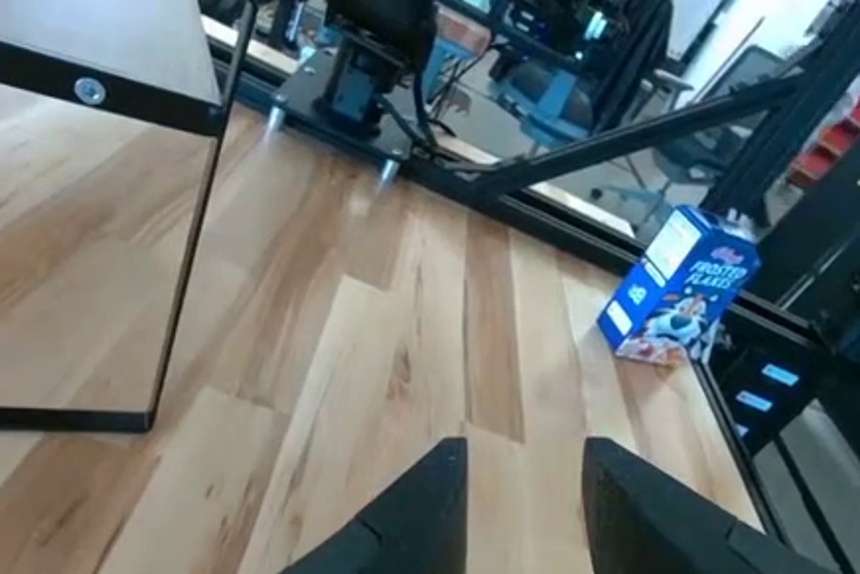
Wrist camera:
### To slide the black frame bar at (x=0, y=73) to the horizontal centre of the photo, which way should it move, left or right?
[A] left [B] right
B

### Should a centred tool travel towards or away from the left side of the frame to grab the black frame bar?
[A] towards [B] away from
A

